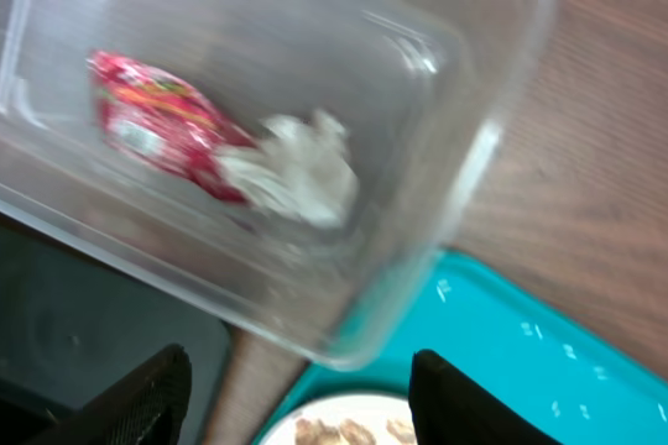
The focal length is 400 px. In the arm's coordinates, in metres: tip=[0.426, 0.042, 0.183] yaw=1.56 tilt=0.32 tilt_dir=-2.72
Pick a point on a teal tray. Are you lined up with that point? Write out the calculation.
Teal tray: pixel (590, 397)
Spot straight below the gripper: (338, 228)
Error right in the picture ≈ 0.174 m
Error up in the picture ≈ -0.109 m
Picture right, in the arm's axes = (cos(yaw), sin(yaw)) = (cos(1.56), sin(1.56)) = (0.011, 1.000)
Picture up, in the arm's axes = (-sin(yaw), cos(yaw)) = (-1.000, 0.011)
Move = error right × picture right + error up × picture up = 0.174 × (0.011, 1.000) + (-0.109) × (-1.000, 0.011) = (0.111, 0.173) m
Target = tip + move = (0.426, 0.042) + (0.111, 0.173) = (0.537, 0.215) m
Length of the move = √(0.111² + 0.173²) = 0.206 m
Lined up (within 0.02 m)? 0.206 ≥ 0.02, so no
